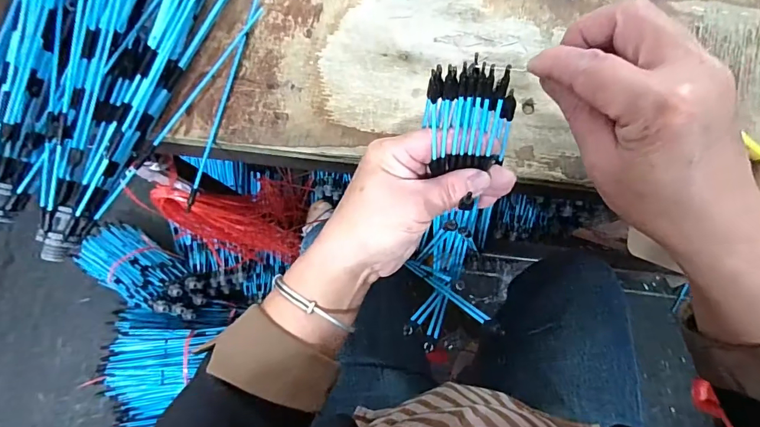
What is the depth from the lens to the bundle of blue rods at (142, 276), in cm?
91.5
